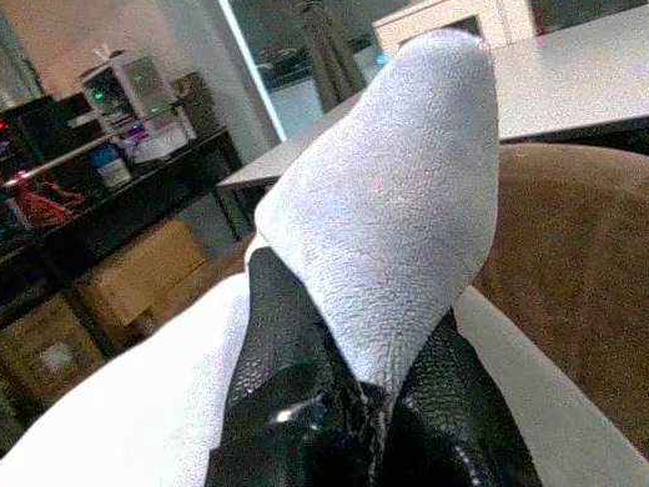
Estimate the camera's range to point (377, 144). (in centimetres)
7.5 centimetres or so.
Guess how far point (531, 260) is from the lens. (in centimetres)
Its depth is about 58.9 centimetres.
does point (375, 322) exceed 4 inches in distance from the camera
No.
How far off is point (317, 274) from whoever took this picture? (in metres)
I'd say 0.069 metres.
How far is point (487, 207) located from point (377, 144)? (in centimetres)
Straight line: 2.0 centimetres.
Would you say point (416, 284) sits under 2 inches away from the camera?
No.
